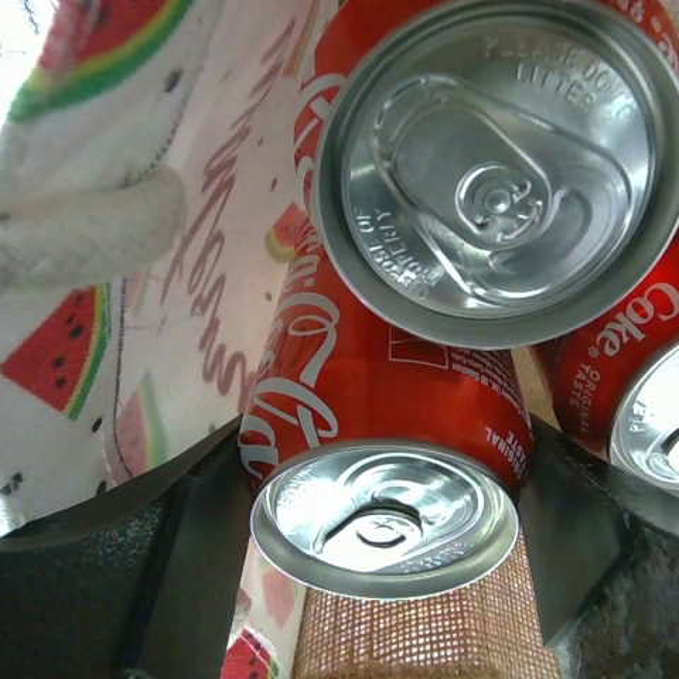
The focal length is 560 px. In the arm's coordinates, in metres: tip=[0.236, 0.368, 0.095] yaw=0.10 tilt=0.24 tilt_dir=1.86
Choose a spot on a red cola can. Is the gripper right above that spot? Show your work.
Red cola can: pixel (386, 439)
Going straight down, the gripper lands at: (387, 415)
Gap right in the image ≈ 0.003 m
Gap up in the image ≈ 0.036 m (measured in the arm's xy plane; from this camera angle, the point appears below the landing spot)
Image right, in the arm's axes = (cos(yaw), sin(yaw)) = (cos(0.10), sin(0.10)) = (0.995, 0.100)
Image up, in the arm's axes = (-sin(yaw), cos(yaw)) = (-0.100, 0.995)
Move = gap right * image right + gap up * image up = 0.003 * (0.995, 0.100) + 0.036 * (-0.100, 0.995) = (-0.001, 0.036) m
New position = tip + move = (0.236, 0.368) + (-0.001, 0.036) = (0.235, 0.404) m
Distance to move = sqrt((-0.001)^2 + 0.036^2) = 0.036 m
Lined up (within 0.02 m)? 0.036 >= 0.02, so no
